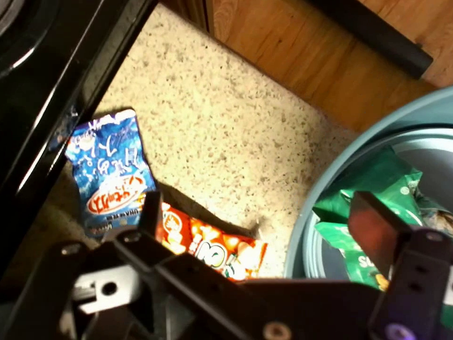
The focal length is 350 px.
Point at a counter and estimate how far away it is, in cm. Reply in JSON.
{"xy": [215, 104], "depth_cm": 35.5}
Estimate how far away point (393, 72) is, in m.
1.118
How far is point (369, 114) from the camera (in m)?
1.141
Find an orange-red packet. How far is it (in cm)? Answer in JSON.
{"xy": [215, 246], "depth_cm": 36.3}
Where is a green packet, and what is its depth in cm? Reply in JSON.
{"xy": [385, 181], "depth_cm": 25.9}
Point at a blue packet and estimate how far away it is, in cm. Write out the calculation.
Position in the image: (109, 165)
Opposite edges: (77, 183), (147, 163)
Size in pixels = √((147 - 77)² + (183 - 163)²) = 73 px
Real size ≈ 7.7 cm
Depth = focal length · real size / size in pixels = 350 · 7.7 / 73 = 36.9 cm
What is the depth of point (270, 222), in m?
0.372
